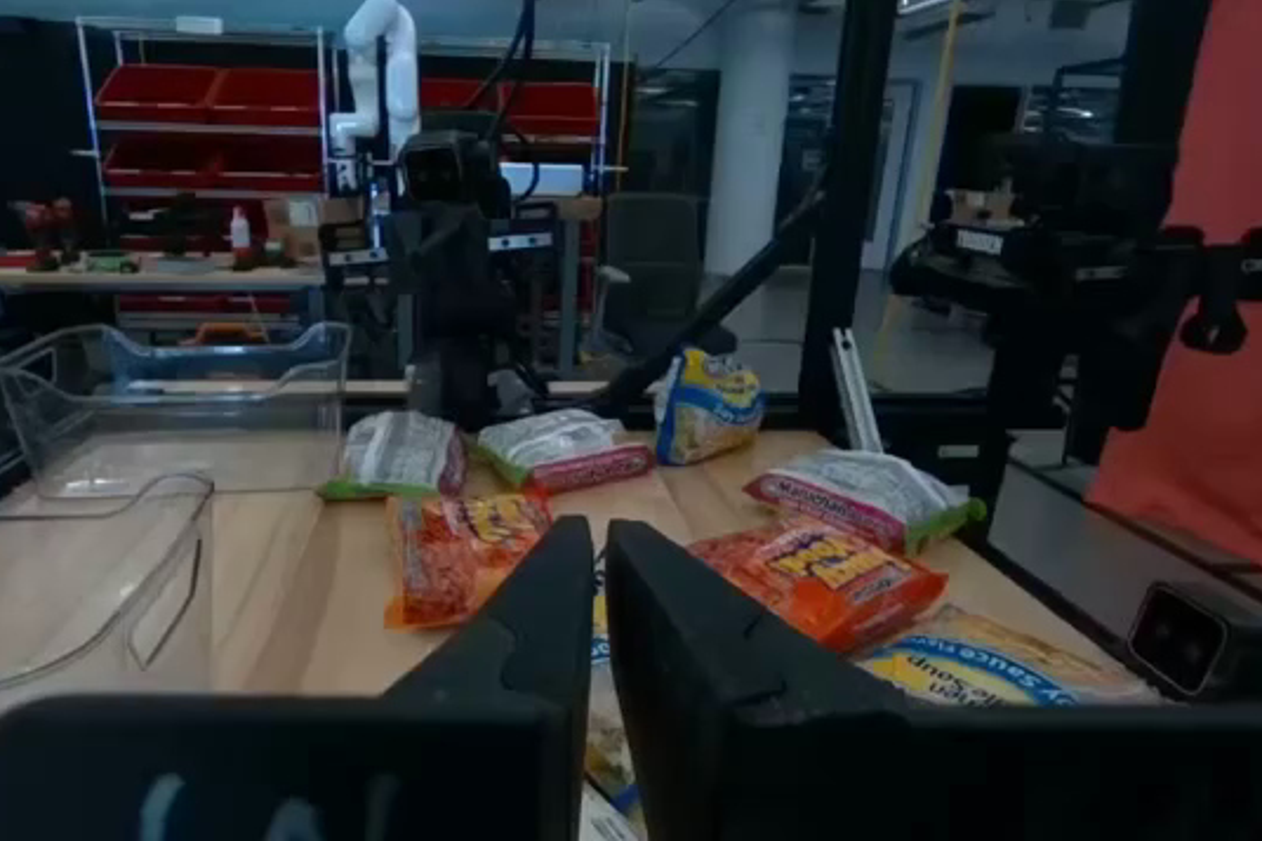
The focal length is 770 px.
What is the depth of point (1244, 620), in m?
0.373
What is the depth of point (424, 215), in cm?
57.3
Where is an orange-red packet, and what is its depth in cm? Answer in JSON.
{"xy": [465, 538], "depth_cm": 49.1}
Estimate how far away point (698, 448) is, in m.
0.703
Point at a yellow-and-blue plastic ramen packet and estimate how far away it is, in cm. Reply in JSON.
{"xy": [709, 404], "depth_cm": 69.7}
